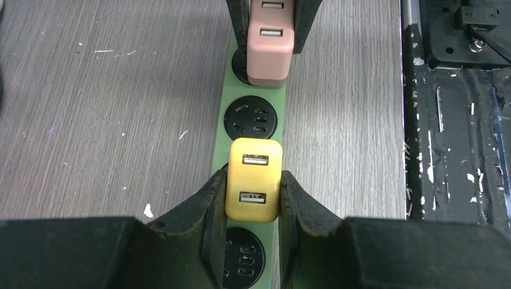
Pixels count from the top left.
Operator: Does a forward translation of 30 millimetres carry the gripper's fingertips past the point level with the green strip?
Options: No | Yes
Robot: No
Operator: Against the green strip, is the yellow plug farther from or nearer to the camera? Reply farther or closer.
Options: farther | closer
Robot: closer
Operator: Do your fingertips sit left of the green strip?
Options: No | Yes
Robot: No
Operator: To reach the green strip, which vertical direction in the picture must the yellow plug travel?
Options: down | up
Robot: up
